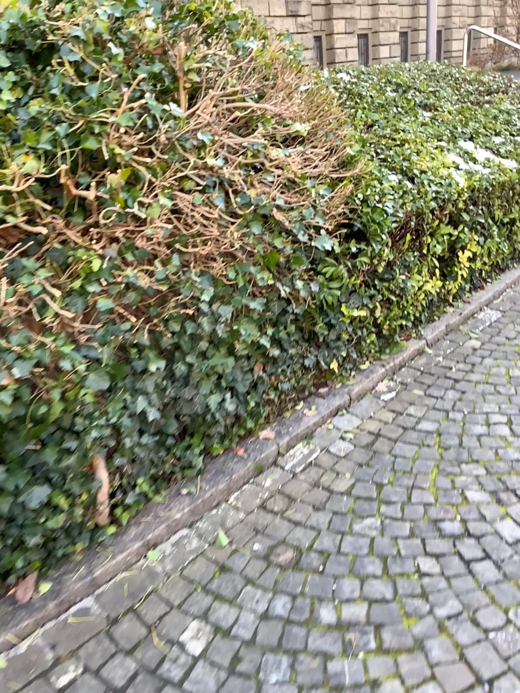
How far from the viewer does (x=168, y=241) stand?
6.75 feet

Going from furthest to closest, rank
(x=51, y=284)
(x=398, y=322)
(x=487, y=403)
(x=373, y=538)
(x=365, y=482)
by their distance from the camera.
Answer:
(x=398, y=322) → (x=487, y=403) → (x=365, y=482) → (x=373, y=538) → (x=51, y=284)

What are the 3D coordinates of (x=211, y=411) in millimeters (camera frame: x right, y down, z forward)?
(-200, 306, 2418)

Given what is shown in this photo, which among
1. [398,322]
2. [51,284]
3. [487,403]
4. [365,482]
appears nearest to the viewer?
[51,284]

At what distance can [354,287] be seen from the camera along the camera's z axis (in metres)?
3.05

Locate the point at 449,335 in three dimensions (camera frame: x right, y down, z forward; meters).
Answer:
(1.19, -0.02, 3.59)

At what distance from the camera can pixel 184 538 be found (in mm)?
2168

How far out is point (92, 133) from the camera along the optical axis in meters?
1.99

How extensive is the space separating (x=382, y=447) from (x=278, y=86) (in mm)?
1754

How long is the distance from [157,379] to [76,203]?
27.2 inches

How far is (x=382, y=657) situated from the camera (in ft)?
5.48

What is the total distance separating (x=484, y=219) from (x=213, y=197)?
2.45 metres

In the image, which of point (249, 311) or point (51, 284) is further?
point (249, 311)

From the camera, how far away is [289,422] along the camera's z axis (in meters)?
2.76

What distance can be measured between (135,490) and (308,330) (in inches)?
44.7

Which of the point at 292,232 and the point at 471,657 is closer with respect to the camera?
the point at 471,657

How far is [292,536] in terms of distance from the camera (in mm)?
2160

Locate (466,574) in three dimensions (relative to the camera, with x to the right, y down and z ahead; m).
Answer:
(0.69, 0.78, 1.91)

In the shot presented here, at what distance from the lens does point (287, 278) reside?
2.61 metres

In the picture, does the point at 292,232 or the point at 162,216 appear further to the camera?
the point at 292,232

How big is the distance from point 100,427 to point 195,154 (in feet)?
3.59

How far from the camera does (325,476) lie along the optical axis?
2.46 m

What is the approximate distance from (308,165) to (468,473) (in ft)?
5.10
